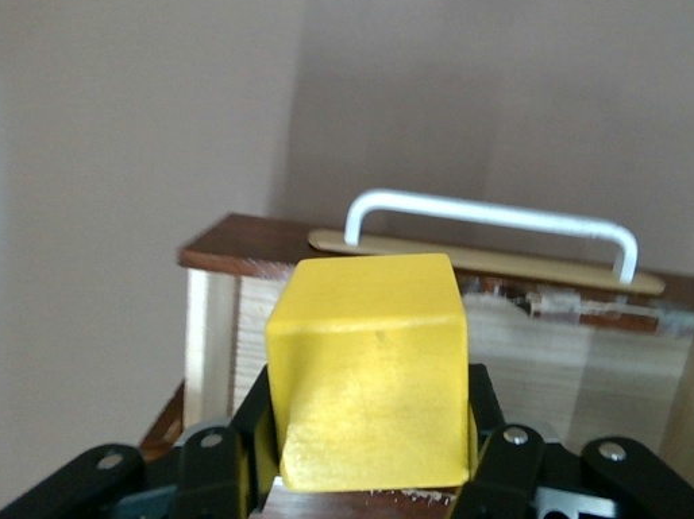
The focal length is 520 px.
the yellow block span across = 0.047 m
nearest to cam (the yellow block|the white handle) = the yellow block
dist the yellow block at [366, 330] to the white handle at [377, 198] = 0.163 m
